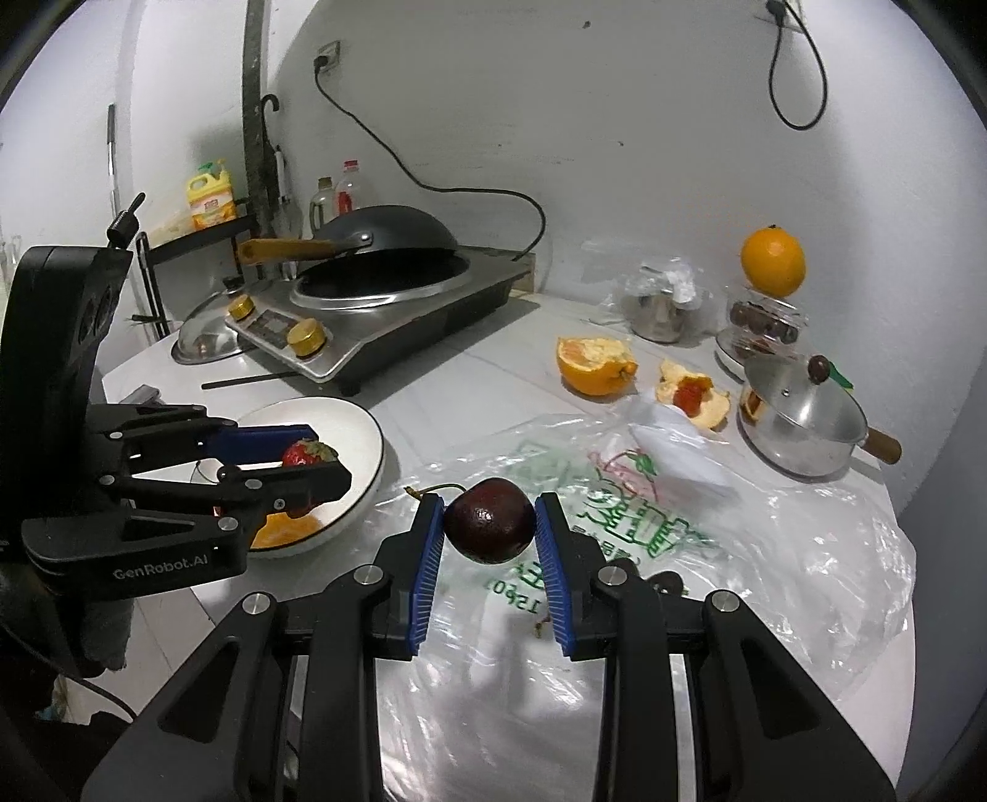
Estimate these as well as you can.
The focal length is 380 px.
If a horizontal line sweeps up the photo from its bottom edge, which would it touch first, the dark cherry at (490, 522) or the yellow bottle at (211, 194)?
[A] the dark cherry
[B] the yellow bottle

A

If a divider is placed between the dark cherry at (490, 522) and the yellow bottle at (211, 194), on which side of it in the image does the dark cherry at (490, 522) end up, left or right?
[A] right
[B] left

A

Pushing the yellow bottle at (211, 194) rightward: does that bring it nearer the image centre?
[A] no
[B] yes

B

